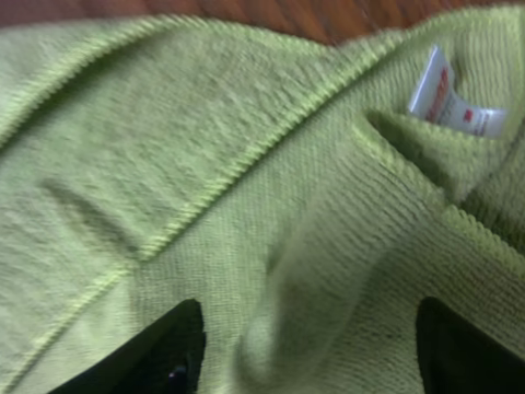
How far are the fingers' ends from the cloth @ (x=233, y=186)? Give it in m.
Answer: 0.05m
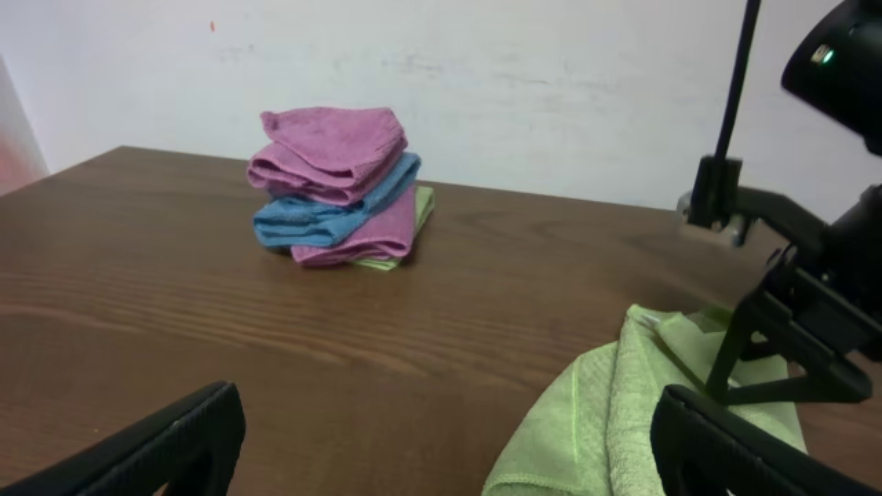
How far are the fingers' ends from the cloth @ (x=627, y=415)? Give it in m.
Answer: 0.24m
